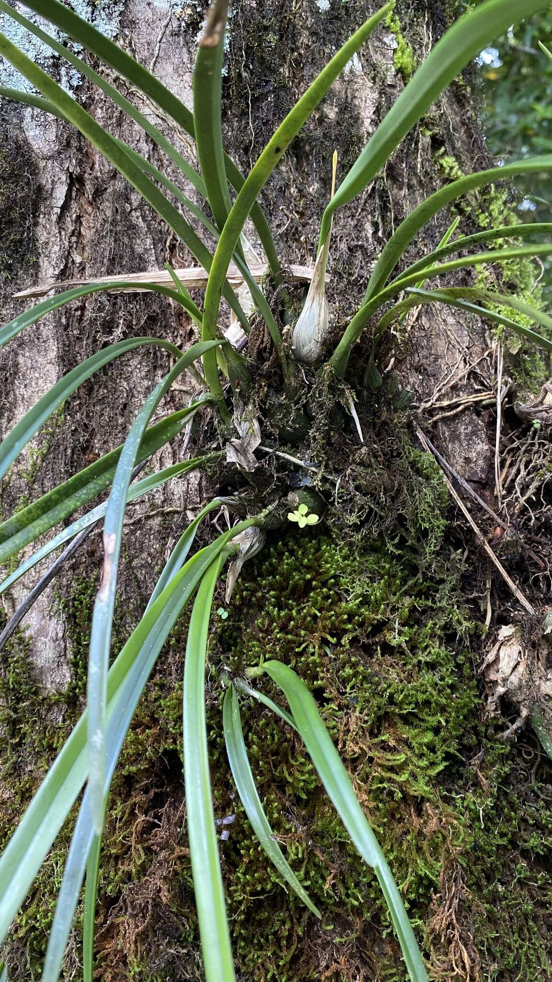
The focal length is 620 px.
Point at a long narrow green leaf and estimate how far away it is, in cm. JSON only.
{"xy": [110, 584], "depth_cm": 29.1}
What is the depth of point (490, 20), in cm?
27.6
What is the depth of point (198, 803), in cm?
29.9
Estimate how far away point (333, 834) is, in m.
0.43
